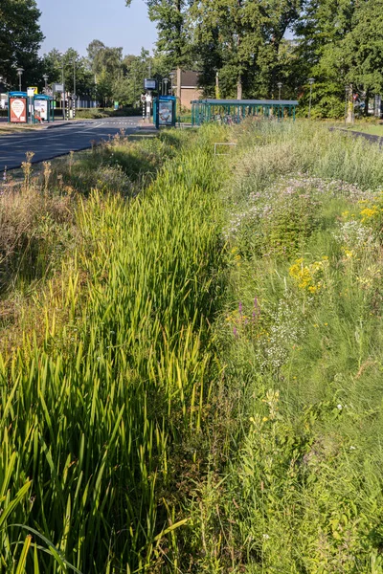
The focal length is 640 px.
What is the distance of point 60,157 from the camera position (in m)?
15.4

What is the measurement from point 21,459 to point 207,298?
3726mm

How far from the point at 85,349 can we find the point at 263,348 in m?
1.48

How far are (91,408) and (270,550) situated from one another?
3.19ft

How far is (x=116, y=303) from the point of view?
3990mm

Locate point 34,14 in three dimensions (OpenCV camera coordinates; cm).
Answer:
(-1879, -3270, 7725)

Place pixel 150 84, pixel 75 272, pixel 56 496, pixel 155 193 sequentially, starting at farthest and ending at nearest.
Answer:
pixel 150 84 > pixel 155 193 > pixel 75 272 > pixel 56 496

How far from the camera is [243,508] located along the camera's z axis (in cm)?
300

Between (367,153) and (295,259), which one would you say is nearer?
(295,259)

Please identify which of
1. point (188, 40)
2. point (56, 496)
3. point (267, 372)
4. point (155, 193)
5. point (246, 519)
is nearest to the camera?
point (56, 496)

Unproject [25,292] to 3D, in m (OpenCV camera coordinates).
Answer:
(-1.53, 0.05, 5.91)

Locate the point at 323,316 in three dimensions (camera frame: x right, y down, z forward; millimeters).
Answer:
(869, 193, 4250)

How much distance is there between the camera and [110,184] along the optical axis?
1023cm

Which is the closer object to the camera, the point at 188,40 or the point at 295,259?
the point at 295,259

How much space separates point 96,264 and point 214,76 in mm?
61502

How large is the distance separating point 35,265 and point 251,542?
449 centimetres

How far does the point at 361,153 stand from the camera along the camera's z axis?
33.4 feet

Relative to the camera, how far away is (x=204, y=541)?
8.59 feet

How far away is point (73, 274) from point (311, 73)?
6211 cm

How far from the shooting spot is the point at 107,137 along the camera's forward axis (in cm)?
2691

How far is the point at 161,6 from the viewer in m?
59.5

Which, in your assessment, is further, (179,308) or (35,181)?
(35,181)

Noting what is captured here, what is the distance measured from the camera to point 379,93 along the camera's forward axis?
5441 centimetres
